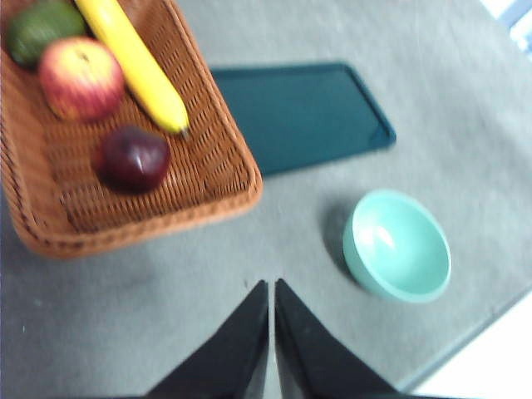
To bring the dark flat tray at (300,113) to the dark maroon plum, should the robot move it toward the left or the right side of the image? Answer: left
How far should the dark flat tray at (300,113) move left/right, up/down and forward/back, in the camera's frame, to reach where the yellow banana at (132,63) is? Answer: left by 176 mm, up by 20 mm and back by 127 mm
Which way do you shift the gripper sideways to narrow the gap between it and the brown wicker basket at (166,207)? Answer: left
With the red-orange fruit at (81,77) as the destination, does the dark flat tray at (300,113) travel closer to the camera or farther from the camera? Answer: closer
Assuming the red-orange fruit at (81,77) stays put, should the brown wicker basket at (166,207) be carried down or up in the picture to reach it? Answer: up
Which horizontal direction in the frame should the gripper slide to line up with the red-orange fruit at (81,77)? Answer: left
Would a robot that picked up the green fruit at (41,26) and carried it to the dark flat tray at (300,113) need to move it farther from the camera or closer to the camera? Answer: farther
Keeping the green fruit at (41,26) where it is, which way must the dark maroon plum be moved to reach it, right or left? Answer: left
